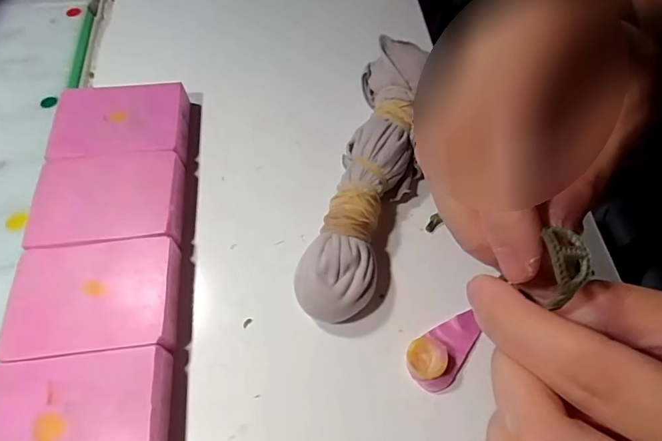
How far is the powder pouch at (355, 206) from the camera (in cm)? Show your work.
Edges: (418, 45), (322, 322)
Physical size ≈ 17.0 cm
Size in pixels = sqrt((418 - 322)^2 + (322 - 45)^2) = 293 px
Focal length ≈ 450 px
Depth = focal length * physical size / size in pixels = 450 * 17.0 / 293 = 26.1 cm
